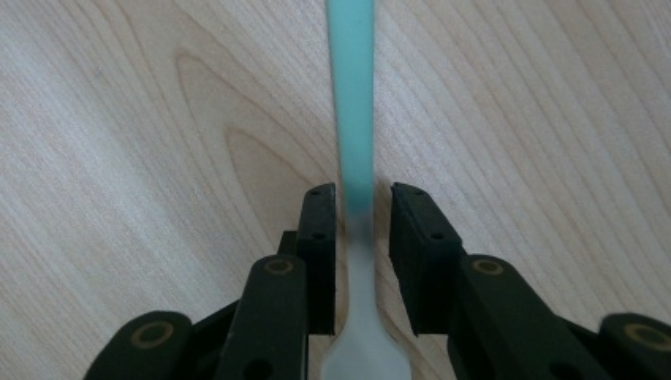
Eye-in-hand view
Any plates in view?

no

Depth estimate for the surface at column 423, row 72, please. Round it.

about 11 centimeters

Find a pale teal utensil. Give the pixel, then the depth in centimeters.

column 353, row 95, 11 centimeters

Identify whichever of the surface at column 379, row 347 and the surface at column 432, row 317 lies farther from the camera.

the surface at column 379, row 347

